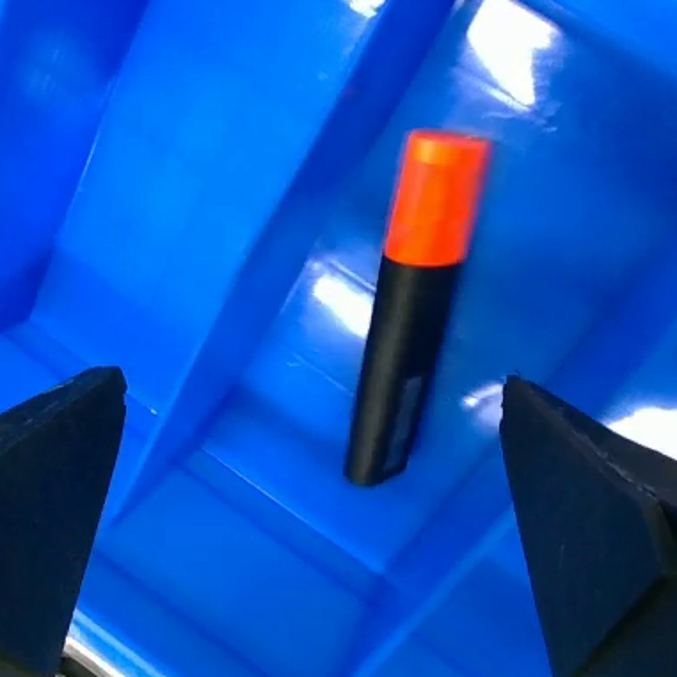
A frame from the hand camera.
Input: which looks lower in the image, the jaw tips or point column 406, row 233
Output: The jaw tips.
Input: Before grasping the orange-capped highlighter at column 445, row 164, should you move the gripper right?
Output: Yep.
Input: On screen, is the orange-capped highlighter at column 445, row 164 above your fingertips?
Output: Yep.
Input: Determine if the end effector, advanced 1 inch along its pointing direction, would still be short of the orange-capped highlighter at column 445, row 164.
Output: Yep.
